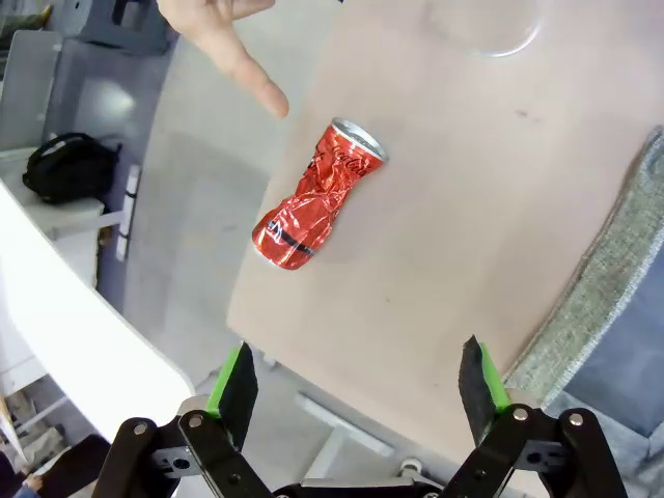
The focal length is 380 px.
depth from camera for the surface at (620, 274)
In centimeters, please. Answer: 20.0
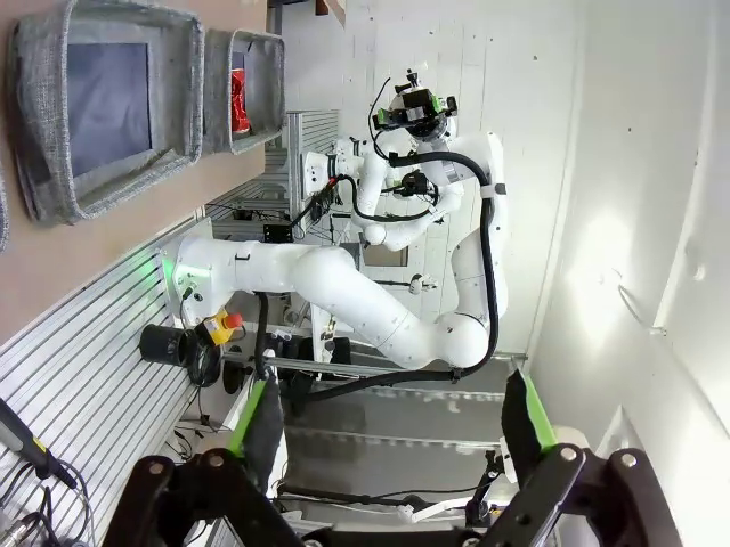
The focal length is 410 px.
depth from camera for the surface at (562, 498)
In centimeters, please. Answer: 7.9
